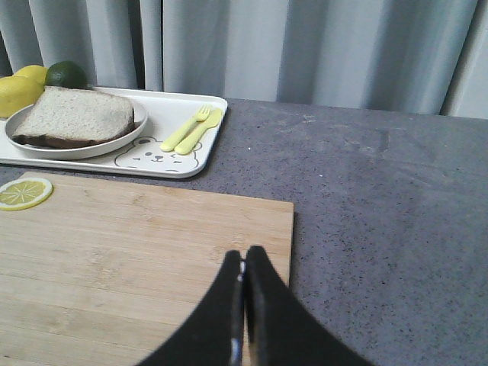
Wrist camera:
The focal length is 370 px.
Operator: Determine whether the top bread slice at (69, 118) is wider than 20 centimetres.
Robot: no
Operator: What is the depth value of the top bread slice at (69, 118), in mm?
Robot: 516 millimetres
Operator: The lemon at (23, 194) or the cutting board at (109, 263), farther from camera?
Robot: the lemon
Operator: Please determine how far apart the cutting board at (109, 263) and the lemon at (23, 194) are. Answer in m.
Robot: 0.153 metres
